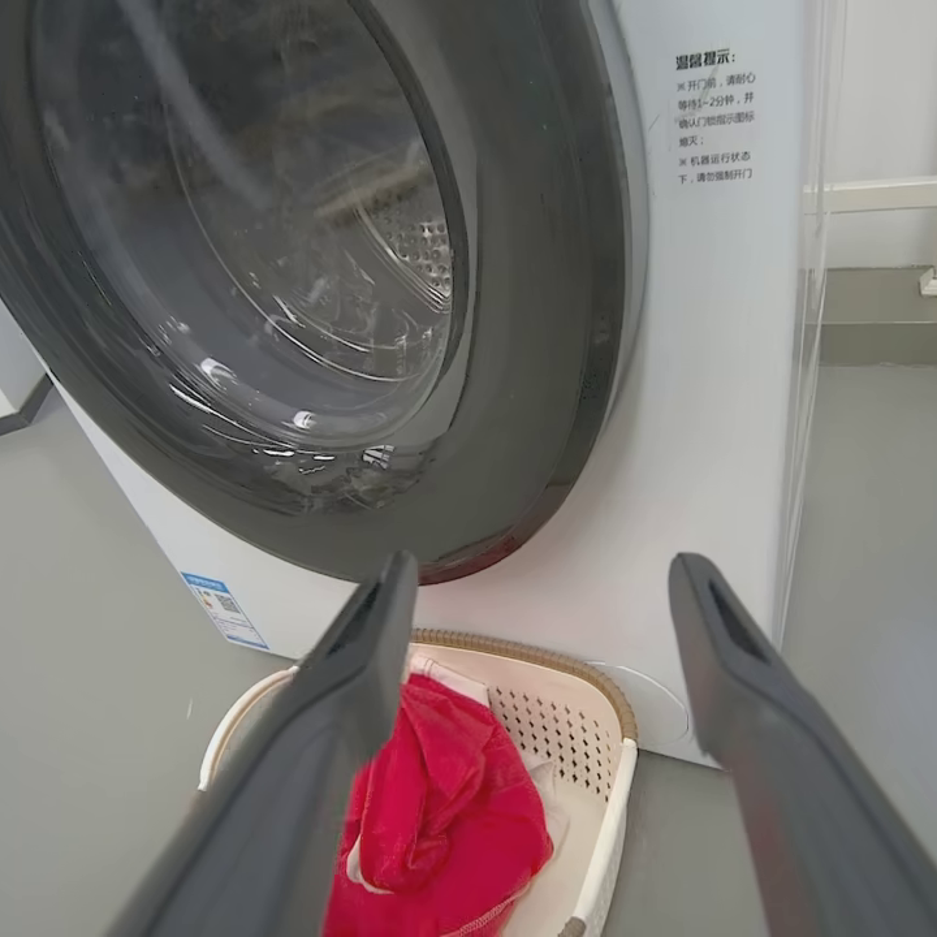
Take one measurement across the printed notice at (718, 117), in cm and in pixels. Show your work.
True size: about 3.1 cm
Endpoints: (672, 117), (755, 117)
Size in pixels = 755 - 672 = 83 px
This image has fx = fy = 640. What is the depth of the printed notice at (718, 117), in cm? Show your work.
Distance = focal length * true size / size in pixels = 640 * 3.1 / 83 = 23.9 cm
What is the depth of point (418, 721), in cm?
41.4
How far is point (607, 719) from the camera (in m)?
0.44
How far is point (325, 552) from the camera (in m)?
0.46
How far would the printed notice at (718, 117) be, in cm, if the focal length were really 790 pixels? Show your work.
Distance = focal length * true size / size in pixels = 790 * 3.1 / 83 = 29.5 cm
